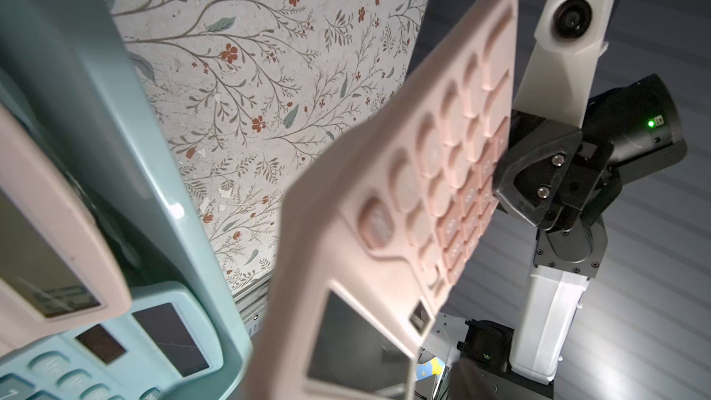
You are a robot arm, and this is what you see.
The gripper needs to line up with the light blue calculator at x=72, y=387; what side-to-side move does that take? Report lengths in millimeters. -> Left by 167 millimeters
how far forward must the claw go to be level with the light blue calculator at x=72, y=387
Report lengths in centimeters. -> About 3.3 centimeters
